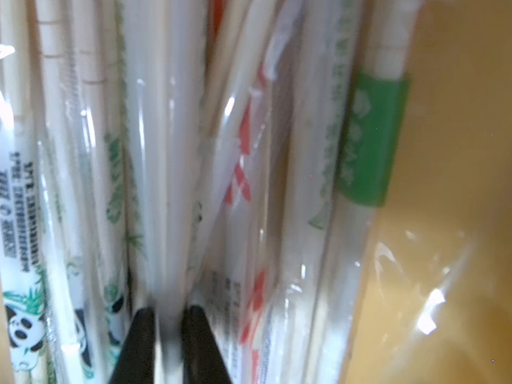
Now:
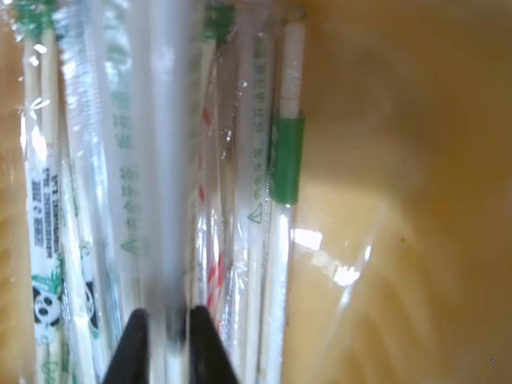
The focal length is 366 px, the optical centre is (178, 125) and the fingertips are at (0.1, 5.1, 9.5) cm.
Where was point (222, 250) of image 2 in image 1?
[267, 266]
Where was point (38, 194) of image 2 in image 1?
[5, 189]
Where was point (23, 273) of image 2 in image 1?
out of view
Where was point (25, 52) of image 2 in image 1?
out of view
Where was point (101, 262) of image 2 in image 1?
[95, 282]
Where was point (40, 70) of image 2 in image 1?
out of view
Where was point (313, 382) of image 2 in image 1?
out of view
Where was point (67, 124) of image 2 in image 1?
[44, 86]
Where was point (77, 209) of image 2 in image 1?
[62, 211]
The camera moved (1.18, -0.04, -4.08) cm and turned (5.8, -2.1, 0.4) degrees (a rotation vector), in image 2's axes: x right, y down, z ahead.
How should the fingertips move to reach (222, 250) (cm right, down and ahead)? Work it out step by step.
Match in image 1: (267, 266)
Lens distortion: small
Without the rotation = (267, 266) rotated by (-5.8, 2.1, -0.4) degrees = (287, 311)
Disparity in x = 287 - 222 = 65 px
Pixels from centre = 287 - 178 = 109 px
Depth = (focal length * move right - pixels from centre * move ahead) / disparity = (366 * 1.18 - 109 * (-4.08)) / 65 = (431.88 - (-444.72)) / 65 = 876.6 / 65 = 13.5 cm
Right of the camera: about 1.6 cm
Down from the camera: about 4.3 cm
From the fingertips = (right, down, depth) - fingertips = (1.6, 4.3, 13.5) - (0.1, 5.1, 9.5) = (1.5, -0.8, 4.0) cm
Is that point where the fingertips would close? no
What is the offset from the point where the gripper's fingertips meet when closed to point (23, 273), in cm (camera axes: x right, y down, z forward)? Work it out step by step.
Match in image 1: out of view, so can't triangulate
Depth: about 16.4 cm
Right of the camera: about -7.0 cm
Down from the camera: about 6.2 cm
From the fingertips = (right, down, depth) - fingertips = (-7.0, 6.2, 16.4) - (0.1, 5.1, 9.5) = (-7.1, 1.1, 6.9) cm
Is that point where the fingertips would close? no
